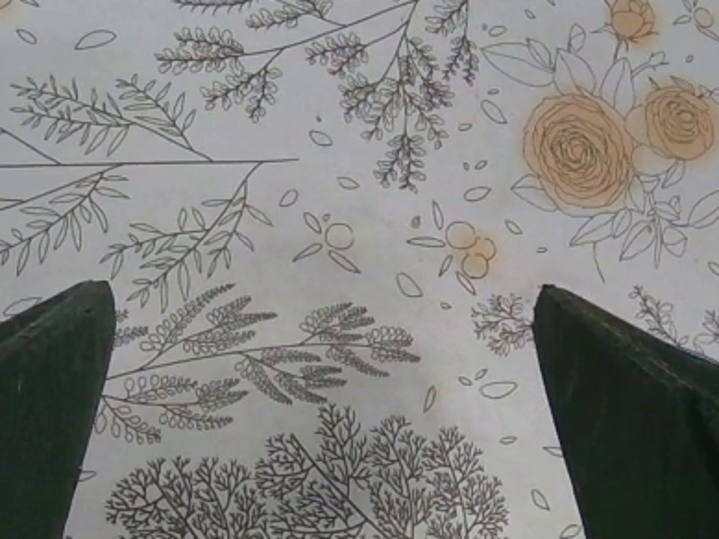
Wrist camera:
From the viewpoint of this photo, the spot at pixel 485,523 is 0.20 metres away.
In camera coordinates, the spot at pixel 424,432 has a depth of 0.20 metres.
The Euclidean distance from the spot at pixel 91,155 to the spot at pixel 207,96 measures 0.04 metres.
Measured from the camera, the spot at pixel 413,379 is 0.20 metres away.
